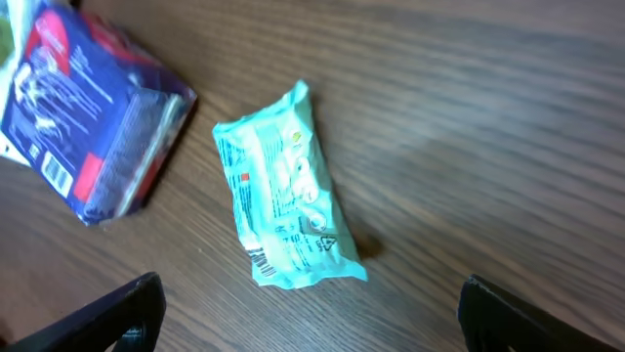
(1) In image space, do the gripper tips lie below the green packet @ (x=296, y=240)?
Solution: Yes.
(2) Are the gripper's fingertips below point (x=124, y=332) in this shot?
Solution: No.
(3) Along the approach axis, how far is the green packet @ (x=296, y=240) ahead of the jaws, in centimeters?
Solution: The green packet @ (x=296, y=240): 8.4 centimeters.
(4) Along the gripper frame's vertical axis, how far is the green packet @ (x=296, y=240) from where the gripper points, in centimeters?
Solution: The gripper should go 4.3 centimeters down.
